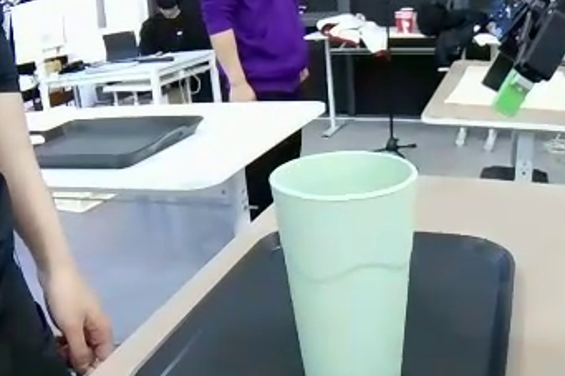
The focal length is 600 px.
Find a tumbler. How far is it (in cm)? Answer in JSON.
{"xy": [345, 279], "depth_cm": 34.3}
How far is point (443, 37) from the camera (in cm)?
379.3
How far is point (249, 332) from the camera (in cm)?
50.2
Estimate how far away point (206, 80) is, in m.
4.38
